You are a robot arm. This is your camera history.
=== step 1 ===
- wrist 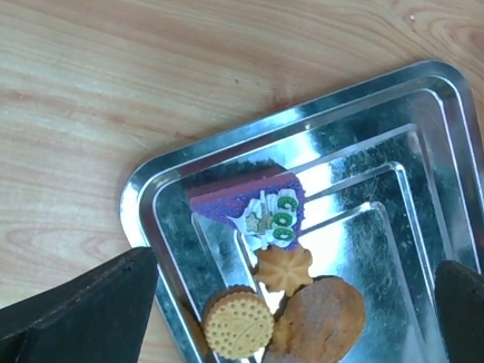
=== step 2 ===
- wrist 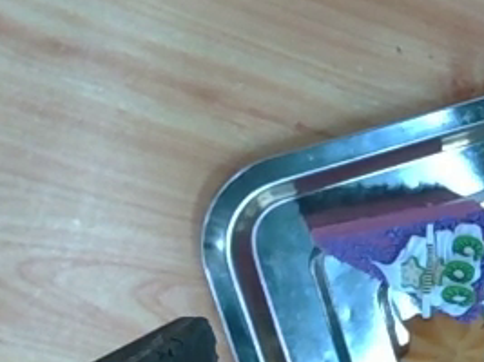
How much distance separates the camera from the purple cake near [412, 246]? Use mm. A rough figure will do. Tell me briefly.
Maybe 291 millimetres.
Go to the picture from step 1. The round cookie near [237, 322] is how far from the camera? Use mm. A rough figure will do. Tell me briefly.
328 millimetres or so.
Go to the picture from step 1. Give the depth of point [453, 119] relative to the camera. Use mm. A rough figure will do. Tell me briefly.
Roughly 340 millimetres.
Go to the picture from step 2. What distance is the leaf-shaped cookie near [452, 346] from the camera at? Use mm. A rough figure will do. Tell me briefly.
It's roughly 326 millimetres from the lens.
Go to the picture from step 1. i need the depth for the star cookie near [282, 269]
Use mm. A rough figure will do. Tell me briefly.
332 millimetres.
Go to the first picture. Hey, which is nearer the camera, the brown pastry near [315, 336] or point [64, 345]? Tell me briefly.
Point [64, 345].
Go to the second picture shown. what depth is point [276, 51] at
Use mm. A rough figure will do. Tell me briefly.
It's about 318 millimetres away.
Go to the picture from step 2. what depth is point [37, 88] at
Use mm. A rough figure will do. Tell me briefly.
317 millimetres, roughly.
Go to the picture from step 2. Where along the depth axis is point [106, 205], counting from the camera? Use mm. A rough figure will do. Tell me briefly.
The camera is 322 millimetres from point [106, 205].
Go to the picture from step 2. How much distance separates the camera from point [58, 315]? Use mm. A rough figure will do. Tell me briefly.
I'd estimate 327 millimetres.
